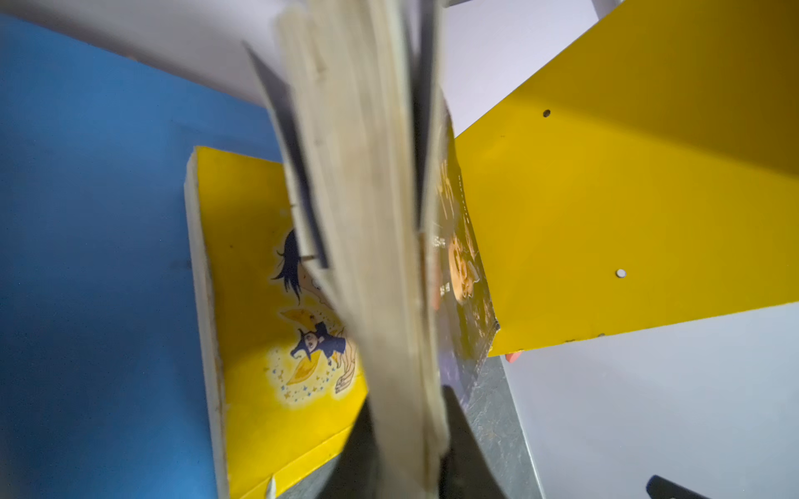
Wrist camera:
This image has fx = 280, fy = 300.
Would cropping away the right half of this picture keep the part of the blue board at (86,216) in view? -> yes
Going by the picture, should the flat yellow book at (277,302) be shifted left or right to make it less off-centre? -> right
